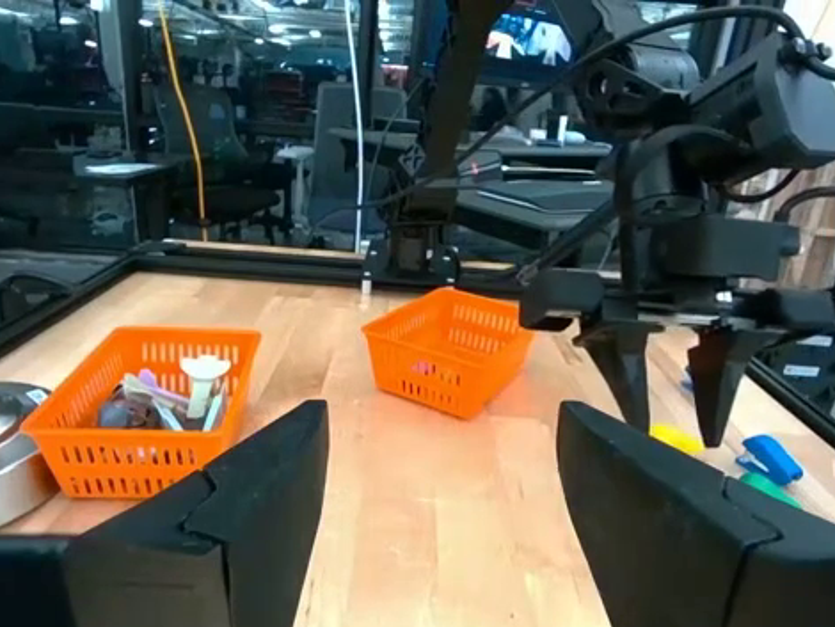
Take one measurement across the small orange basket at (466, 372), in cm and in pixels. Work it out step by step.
True span: about 13.8 cm
Opposite edges: (372, 322), (517, 370)
Span in the image = sqrt((517 - 372)^2 + (370 - 322)^2) = 153 px
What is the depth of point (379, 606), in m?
0.29
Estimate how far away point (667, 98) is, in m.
0.37
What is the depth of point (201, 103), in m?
2.98
